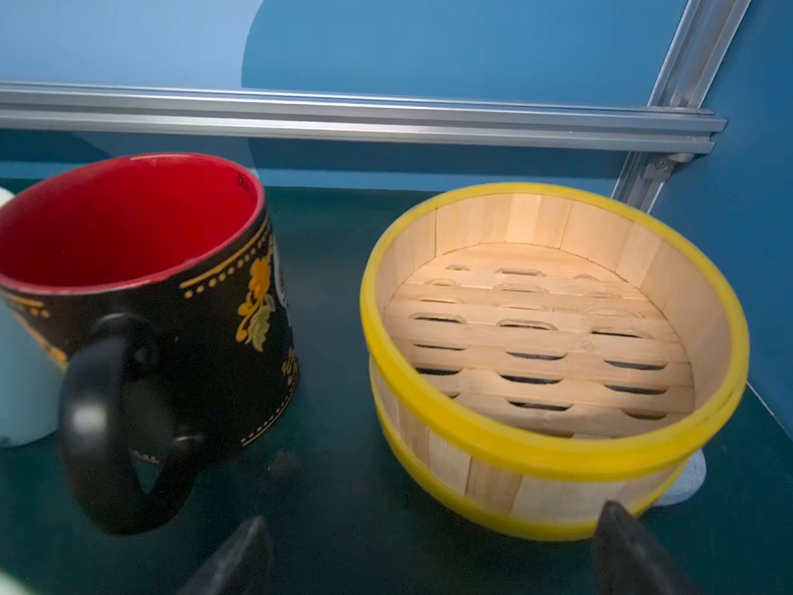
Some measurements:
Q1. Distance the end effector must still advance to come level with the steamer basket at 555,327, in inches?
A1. about 5.0 in

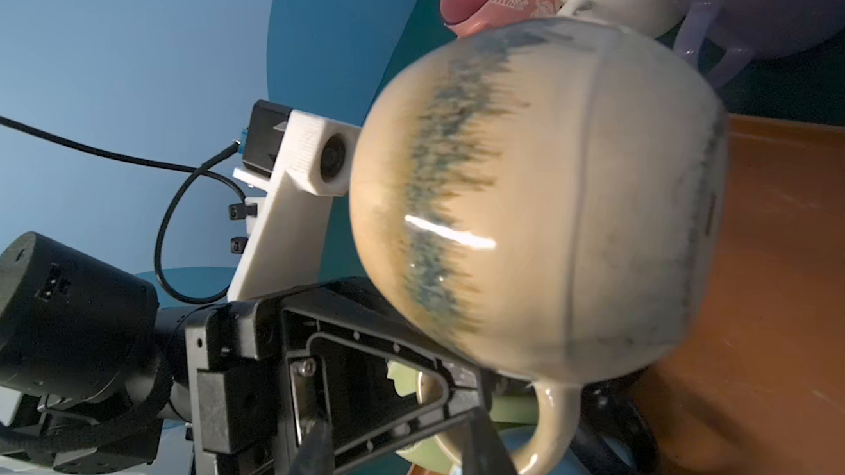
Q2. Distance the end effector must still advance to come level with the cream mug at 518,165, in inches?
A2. about 0.9 in

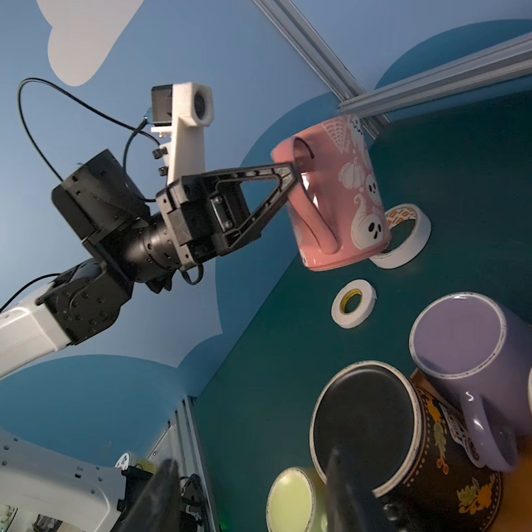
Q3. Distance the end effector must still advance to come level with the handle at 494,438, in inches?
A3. about 4.5 in

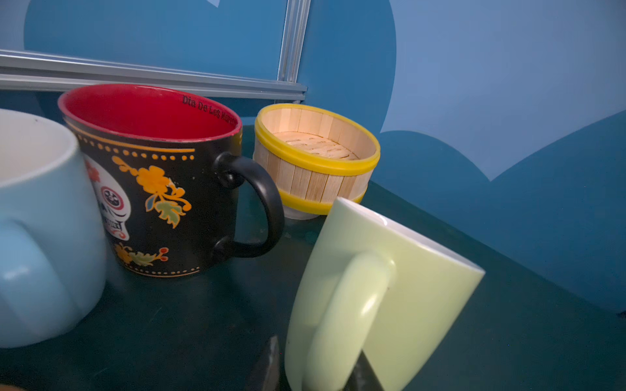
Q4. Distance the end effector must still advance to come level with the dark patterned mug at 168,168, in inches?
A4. about 2.0 in

